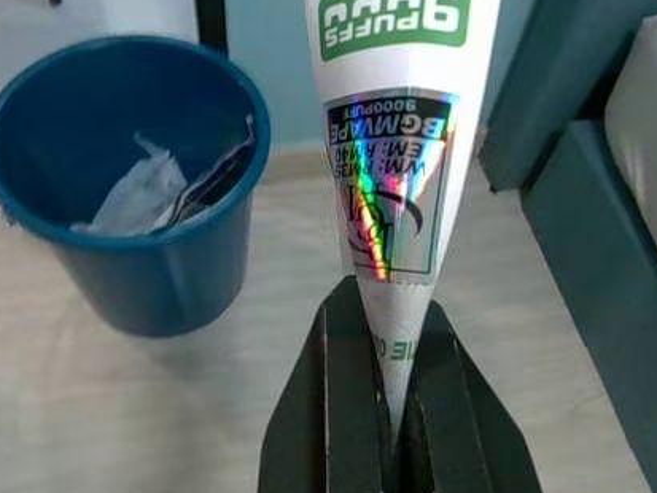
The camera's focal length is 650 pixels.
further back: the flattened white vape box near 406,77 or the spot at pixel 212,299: the spot at pixel 212,299
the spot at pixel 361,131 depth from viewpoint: 7.0 cm
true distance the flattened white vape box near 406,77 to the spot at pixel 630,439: 88.8 cm
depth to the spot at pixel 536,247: 98.3 cm
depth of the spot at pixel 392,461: 7.0 cm
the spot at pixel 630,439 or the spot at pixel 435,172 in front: the spot at pixel 435,172
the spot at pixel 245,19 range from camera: 75.5 cm
